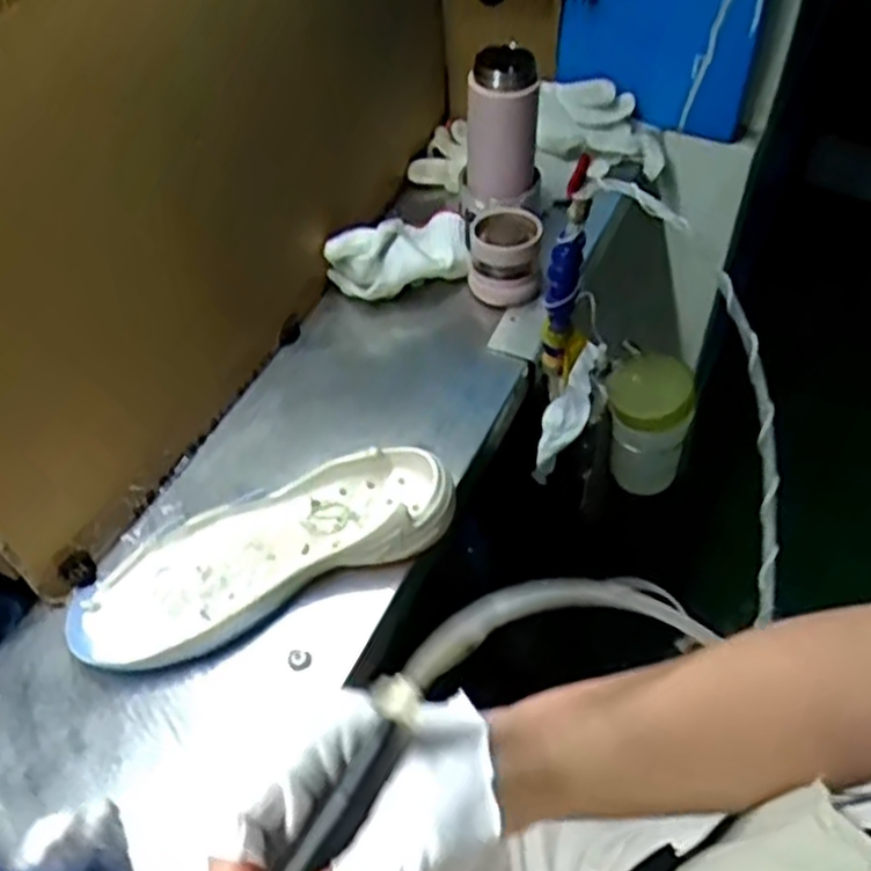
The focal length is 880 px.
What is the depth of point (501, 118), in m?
0.78
